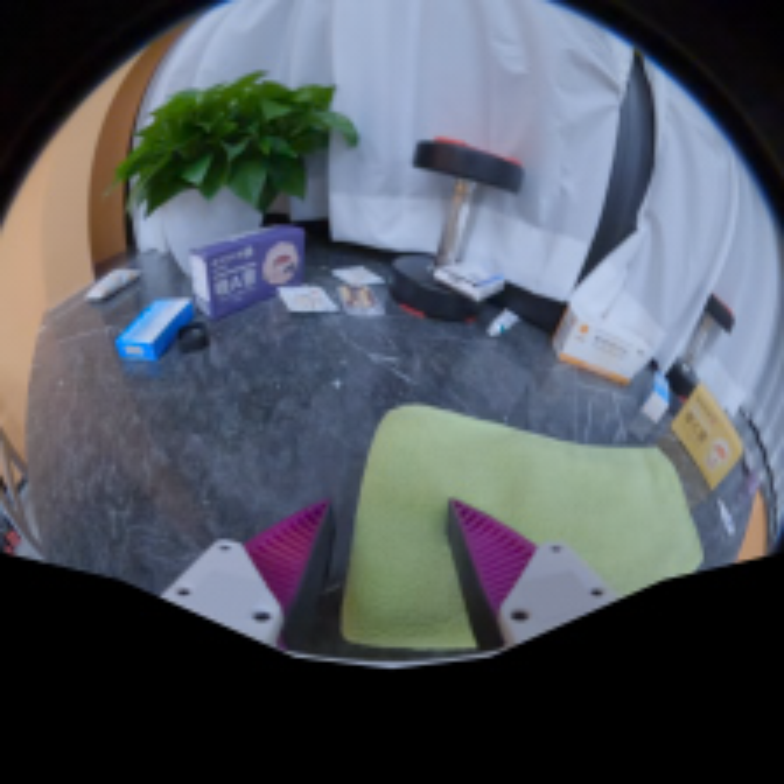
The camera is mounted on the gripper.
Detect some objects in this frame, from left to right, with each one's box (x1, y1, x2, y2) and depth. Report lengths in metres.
blue box: [116, 298, 196, 360]; 0.293 m
black round object: [178, 326, 210, 354]; 0.308 m
purple box: [189, 224, 304, 318]; 0.347 m
white packet: [280, 287, 340, 312]; 0.415 m
white packet: [332, 266, 385, 287]; 0.505 m
green cloth: [343, 406, 704, 651]; 0.214 m
black round object: [388, 256, 480, 322]; 0.419 m
black dumbbell: [388, 136, 522, 322]; 0.418 m
black round object: [413, 140, 522, 192]; 0.300 m
small white box: [434, 266, 504, 301]; 0.387 m
small white box: [553, 304, 651, 385]; 0.399 m

